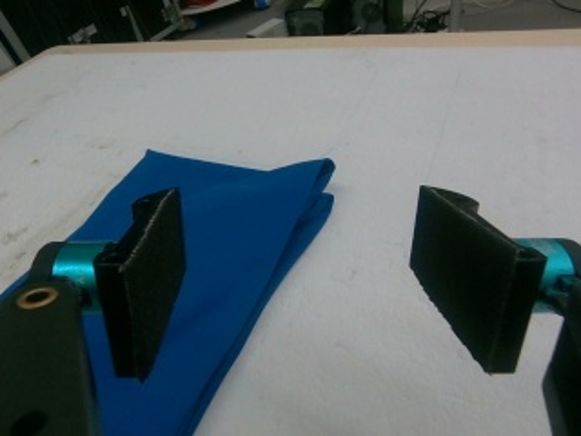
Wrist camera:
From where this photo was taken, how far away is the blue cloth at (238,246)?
23.7 cm
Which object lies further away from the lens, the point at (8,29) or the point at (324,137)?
the point at (8,29)
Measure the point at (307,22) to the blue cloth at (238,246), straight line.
156.7 cm
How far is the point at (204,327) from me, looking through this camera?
20.6 cm
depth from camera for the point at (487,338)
8.4 cm
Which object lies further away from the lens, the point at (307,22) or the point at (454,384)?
the point at (307,22)
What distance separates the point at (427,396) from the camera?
16.8 cm
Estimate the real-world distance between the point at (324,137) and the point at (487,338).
25.0 cm
